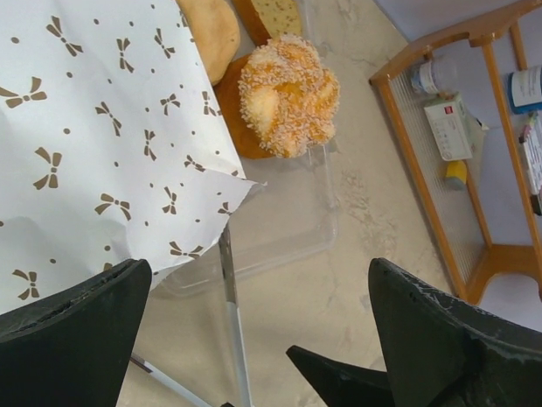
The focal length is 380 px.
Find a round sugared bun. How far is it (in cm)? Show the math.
Location: (290, 87)
Opposite edges: (258, 48), (317, 144)
Size in pixels = sqrt((317 - 258)**2 + (144 - 48)**2) = 113 px
Actual size ~ 10.8 cm
Distance from the camera = focal length * actual size / size in pixels = 380 * 10.8 / 113 = 36.3 cm
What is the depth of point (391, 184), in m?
0.612
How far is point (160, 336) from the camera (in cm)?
35.0
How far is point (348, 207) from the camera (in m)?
0.539
